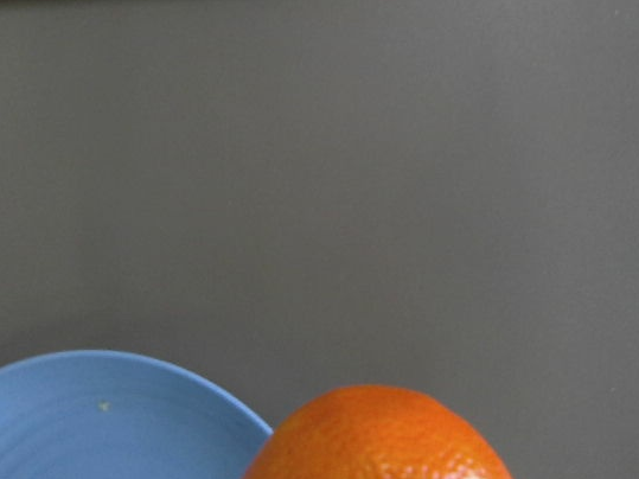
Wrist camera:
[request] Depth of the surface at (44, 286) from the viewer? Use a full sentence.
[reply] From the lens, the surface at (44, 286) is about 28.1 cm away.
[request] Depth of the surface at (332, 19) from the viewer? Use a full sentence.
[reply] From the lens, the surface at (332, 19) is about 27.7 cm away.
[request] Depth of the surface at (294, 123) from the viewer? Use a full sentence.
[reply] From the lens, the surface at (294, 123) is about 27.4 cm away.
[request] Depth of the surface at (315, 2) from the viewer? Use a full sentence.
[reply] From the lens, the surface at (315, 2) is about 27.8 cm away.
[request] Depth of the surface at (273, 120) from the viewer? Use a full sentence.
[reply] From the lens, the surface at (273, 120) is about 27.6 cm away.
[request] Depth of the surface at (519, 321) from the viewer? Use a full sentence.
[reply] From the lens, the surface at (519, 321) is about 25.3 cm away.
